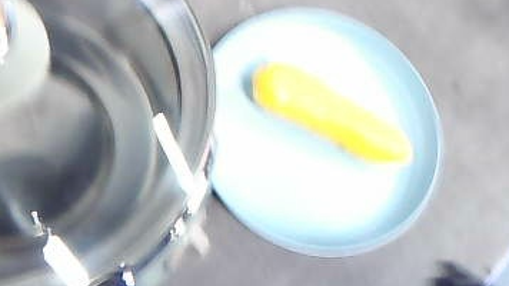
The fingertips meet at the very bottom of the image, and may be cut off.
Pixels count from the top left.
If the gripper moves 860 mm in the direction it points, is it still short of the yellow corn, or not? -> No
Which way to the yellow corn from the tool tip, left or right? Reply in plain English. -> Confirmed: right.
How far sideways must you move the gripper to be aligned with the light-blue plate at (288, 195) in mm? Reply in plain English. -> Maybe 3 mm right.
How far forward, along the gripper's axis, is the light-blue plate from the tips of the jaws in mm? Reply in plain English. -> Roughly 331 mm ahead of the tips.
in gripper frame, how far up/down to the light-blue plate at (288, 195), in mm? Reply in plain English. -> You'd move 128 mm down.
